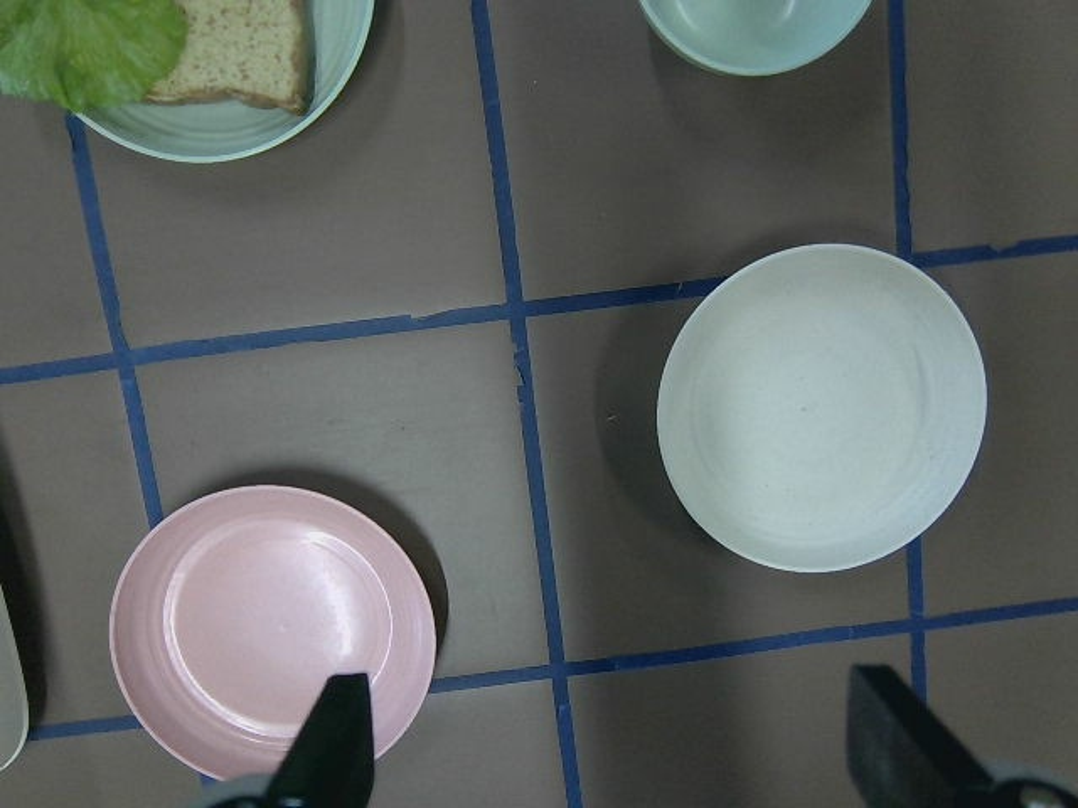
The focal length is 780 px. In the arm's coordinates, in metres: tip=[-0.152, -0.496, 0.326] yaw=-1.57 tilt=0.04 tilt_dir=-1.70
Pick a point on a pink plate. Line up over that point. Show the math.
Pink plate: at (266, 590)
Going straight down, the gripper lands at: (547, 435)
Gap right in the image ≈ -0.183 m
Gap up in the image ≈ -0.097 m
Image right, in the arm's axes = (cos(yaw), sin(yaw)) = (cos(-1.57), sin(-1.57)) = (0.001, -1.000)
Image up, in the arm's axes = (-sin(yaw), cos(yaw)) = (1.000, 0.001)
Move = gap right × image right + gap up × image up = -0.183 × (0.001, -1.000) + (-0.097) × (1.000, 0.001) = (-0.097, 0.183) m
Goal = tip + move = (-0.152, -0.496) + (-0.097, 0.183) = (-0.249, -0.313) m
Distance to move = √((-0.097)² + 0.183²) = 0.207 m
Lined up to begin with (within 0.02 m)? 0.207 ≥ 0.02, so no
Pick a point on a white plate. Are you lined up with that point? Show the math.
White plate: at (821, 391)
Going straight down, the gripper lands at: (547, 435)
Gap right in the image ≈ 0.172 m
Gap up in the image ≈ 0.024 m
Image right, in the arm's axes = (cos(yaw), sin(yaw)) = (cos(-1.57), sin(-1.57)) = (0.001, -1.000)
Image up, in the arm's axes = (-sin(yaw), cos(yaw)) = (1.000, 0.001)
Move = gap right × image right + gap up × image up = 0.172 × (0.001, -1.000) + 0.024 × (1.000, 0.001) = (0.024, -0.172) m
Goal = tip + move = (-0.152, -0.496) + (0.024, -0.172) = (-0.128, -0.668) m
Distance to move = √(0.024² + (-0.172)²) = 0.174 m
Lined up (within 0.02 m)? 0.174 ≥ 0.02, so no
